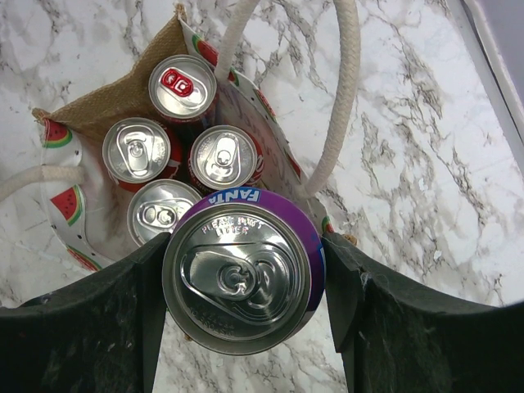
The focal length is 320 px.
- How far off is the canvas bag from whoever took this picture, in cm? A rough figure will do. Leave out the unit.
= 24
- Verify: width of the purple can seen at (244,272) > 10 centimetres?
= No
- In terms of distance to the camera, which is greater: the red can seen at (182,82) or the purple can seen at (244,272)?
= red can
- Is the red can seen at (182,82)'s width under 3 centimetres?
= No
